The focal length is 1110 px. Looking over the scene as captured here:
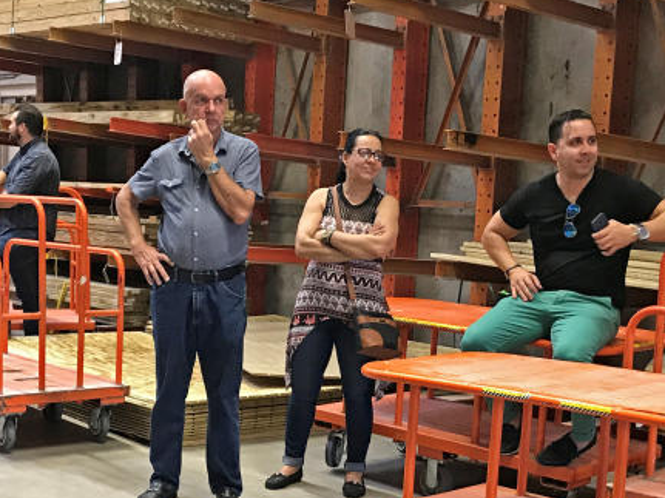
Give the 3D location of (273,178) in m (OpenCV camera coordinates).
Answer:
(-0.57, -0.68, 10.65)

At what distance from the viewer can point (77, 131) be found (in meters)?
10.2

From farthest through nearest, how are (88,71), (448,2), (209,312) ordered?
(88,71)
(448,2)
(209,312)

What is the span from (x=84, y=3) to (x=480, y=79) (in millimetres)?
3389

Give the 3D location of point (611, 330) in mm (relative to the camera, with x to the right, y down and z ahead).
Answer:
(1310, 392, 5410)

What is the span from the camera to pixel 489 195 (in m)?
8.34

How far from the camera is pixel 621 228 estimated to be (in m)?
5.29

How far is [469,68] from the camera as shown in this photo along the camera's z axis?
9.12 m

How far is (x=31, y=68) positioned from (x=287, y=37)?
4167 millimetres

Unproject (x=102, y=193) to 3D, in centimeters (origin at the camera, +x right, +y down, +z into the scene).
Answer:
(-232, -56, 1105)

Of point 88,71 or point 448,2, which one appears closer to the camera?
point 448,2

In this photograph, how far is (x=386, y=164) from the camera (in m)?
6.90

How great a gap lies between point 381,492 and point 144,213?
17.7 ft

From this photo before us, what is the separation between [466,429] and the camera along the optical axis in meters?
5.98

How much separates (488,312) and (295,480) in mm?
1351

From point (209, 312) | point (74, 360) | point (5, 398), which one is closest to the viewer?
point (209, 312)

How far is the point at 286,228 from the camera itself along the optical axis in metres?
10.5

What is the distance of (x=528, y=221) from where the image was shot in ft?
18.5

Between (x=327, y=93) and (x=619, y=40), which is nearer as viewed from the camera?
(x=619, y=40)

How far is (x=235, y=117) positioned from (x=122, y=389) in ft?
11.6

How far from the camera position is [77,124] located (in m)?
10.1

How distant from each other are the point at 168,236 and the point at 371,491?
1834 mm

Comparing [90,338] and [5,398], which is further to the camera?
[90,338]
